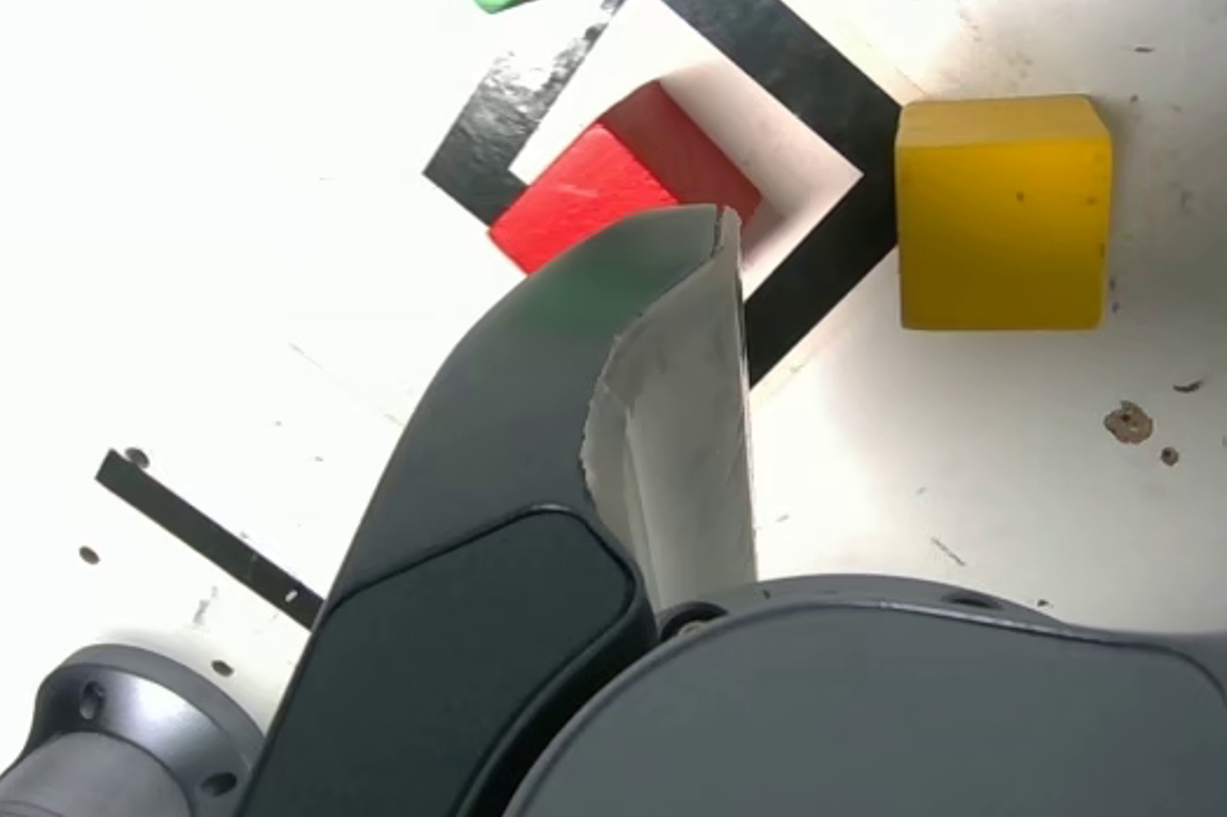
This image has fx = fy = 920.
1. Next, the distance between the straight black tape strip located at (x=211, y=539) and the yellow cube located at (x=1001, y=209). In cm, please. A rough figure will do. Number only.
30
2. Guess how far the straight black tape strip located at (x=211, y=539) is from the lens. In cm, please. A rough figure will do. Number only.
33
3. Would you mind estimating how wide the yellow cube located at (x=1001, y=209) is, in cm? A rough figure will do. Number only.
4
